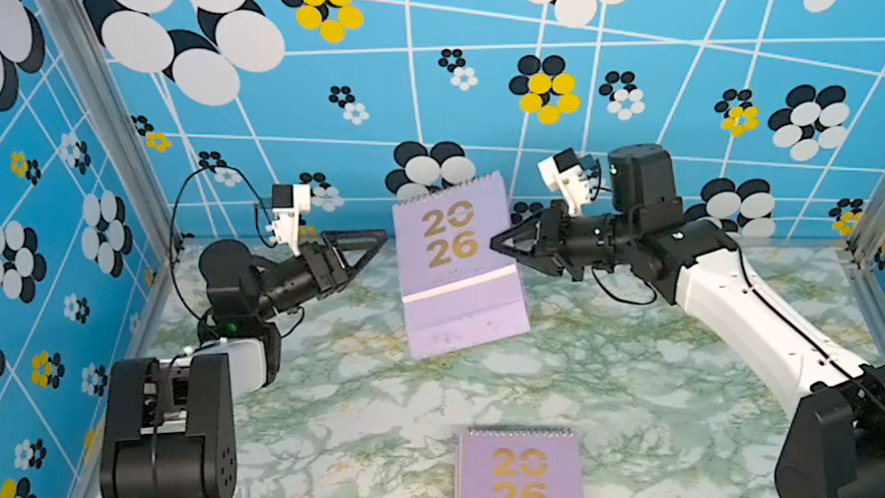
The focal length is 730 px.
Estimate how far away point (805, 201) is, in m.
1.211
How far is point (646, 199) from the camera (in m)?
0.735
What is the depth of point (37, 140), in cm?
92.2
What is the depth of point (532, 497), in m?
0.879
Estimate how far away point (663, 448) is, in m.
0.987
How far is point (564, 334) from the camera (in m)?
1.113
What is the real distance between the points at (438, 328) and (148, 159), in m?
0.592
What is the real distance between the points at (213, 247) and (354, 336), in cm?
35.3
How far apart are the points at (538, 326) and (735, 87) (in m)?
0.450
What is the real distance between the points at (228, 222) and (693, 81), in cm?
78.2
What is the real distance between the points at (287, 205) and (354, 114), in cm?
26.7
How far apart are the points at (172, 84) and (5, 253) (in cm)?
34.0
